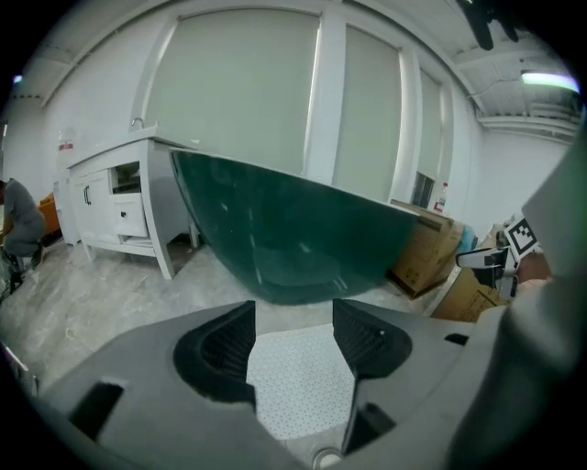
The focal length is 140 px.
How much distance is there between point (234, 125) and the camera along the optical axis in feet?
2.894

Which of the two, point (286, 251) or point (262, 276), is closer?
point (286, 251)

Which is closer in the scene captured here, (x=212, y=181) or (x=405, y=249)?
(x=212, y=181)

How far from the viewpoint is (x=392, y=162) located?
3.894 feet

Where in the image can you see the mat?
(299,382)

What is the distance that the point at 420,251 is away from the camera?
655 mm

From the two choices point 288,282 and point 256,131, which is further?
point 256,131

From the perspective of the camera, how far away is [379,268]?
0.660 metres

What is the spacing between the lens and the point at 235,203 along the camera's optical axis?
329 millimetres

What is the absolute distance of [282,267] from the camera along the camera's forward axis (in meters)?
0.468

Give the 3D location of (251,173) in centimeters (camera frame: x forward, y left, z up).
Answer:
(29.8, 9.5, 14.0)

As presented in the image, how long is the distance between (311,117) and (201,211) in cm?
108.5

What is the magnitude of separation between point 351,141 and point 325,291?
127.5 cm

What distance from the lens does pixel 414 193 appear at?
1488mm

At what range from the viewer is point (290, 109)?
2.922 feet

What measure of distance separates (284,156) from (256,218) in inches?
35.65

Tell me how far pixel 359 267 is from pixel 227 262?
549mm

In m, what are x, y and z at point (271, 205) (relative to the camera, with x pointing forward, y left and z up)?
(0.342, 0.056, 0.074)
